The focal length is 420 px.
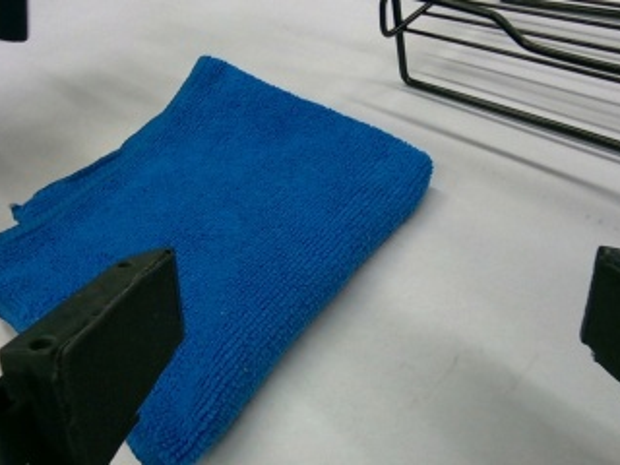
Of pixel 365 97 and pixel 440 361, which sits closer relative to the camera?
pixel 440 361

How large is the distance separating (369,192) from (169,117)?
134mm

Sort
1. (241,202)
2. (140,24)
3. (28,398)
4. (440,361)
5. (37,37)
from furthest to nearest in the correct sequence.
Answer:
(37,37), (140,24), (241,202), (440,361), (28,398)

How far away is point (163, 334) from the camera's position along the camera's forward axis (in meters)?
0.086

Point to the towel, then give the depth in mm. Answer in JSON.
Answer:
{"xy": [252, 194], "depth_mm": 193}

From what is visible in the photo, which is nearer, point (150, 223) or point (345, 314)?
point (345, 314)

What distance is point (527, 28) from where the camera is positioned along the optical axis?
244 millimetres

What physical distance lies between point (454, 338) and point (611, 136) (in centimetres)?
12.3

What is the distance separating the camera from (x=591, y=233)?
152 millimetres

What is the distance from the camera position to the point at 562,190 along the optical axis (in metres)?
0.167

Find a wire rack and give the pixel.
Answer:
[589,78]

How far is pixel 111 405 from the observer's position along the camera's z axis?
0.070 metres

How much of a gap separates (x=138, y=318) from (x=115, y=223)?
14.3 centimetres

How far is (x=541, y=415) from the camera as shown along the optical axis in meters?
0.120

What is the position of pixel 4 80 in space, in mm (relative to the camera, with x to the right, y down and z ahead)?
(-257, -129, 375)

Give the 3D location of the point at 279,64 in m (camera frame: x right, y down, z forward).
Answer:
(-0.019, -0.113, 0.285)

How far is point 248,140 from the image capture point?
0.711ft

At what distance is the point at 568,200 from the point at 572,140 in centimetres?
3.7

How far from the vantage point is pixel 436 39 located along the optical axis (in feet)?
0.853
